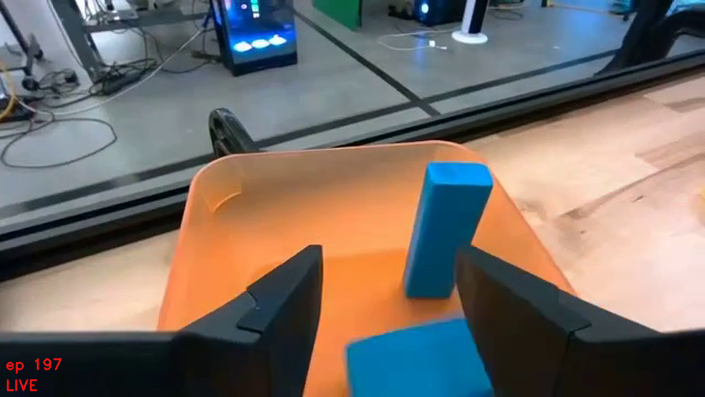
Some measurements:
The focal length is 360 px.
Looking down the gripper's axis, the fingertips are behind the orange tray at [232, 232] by 5.8 cm.
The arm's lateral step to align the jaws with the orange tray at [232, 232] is 6.9 cm to the left.
